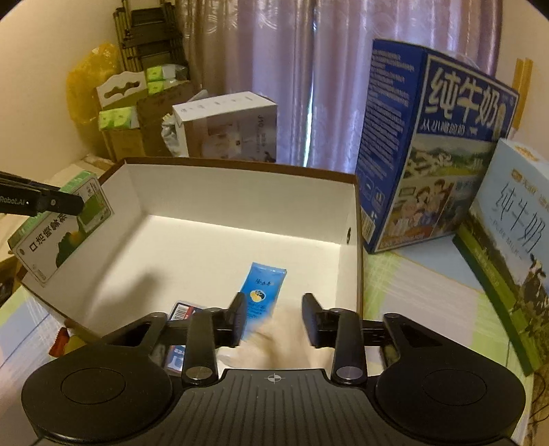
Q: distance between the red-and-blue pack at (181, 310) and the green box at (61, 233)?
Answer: ~15.0 cm.
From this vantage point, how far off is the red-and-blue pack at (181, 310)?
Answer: ~25.5 cm.
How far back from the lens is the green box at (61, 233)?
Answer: ~18.0 cm.
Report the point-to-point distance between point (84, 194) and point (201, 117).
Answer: ~26.1 cm.
